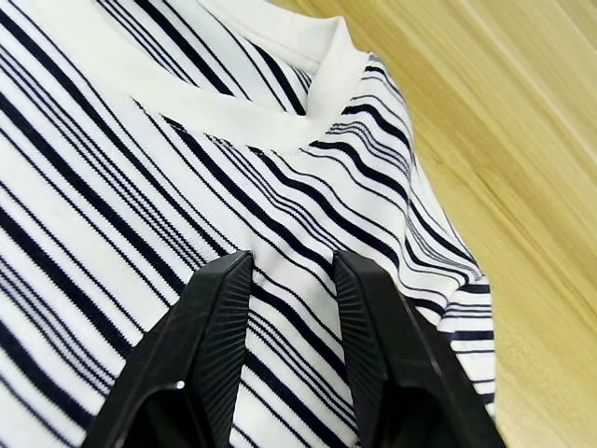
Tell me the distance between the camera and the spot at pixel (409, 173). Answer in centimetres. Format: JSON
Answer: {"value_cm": 11.8}
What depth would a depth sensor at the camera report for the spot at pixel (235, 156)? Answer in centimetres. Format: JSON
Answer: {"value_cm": 10.4}
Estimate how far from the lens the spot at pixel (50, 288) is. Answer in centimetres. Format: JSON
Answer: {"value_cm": 7.8}
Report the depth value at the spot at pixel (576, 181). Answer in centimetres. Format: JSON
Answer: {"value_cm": 17.7}
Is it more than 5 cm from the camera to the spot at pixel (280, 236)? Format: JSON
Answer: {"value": true}
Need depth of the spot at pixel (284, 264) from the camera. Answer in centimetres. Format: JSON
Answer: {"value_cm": 10.0}
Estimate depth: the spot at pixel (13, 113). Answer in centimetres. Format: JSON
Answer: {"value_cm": 8.4}
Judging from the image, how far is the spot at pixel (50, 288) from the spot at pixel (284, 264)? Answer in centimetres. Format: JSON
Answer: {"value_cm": 6.7}
